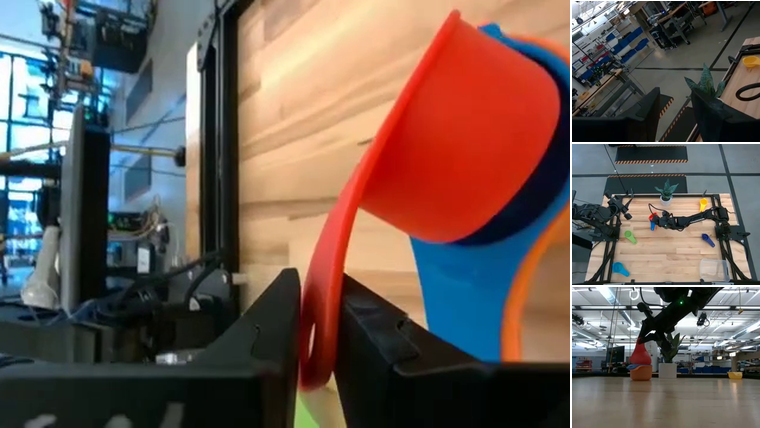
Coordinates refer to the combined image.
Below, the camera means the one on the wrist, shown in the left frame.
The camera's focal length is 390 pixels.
[request] Should the end effector go left or right so it's aligned with the blue cup located at [460, 298]? Reply in plain English.
[reply] Pretty sure it's right.
[request] How far does the TCP still need to travel forward to reach the level of the blue cup located at [460, 298] (centimeters)? Reply in plain English.
[reply] I'd say 2.9 centimeters.
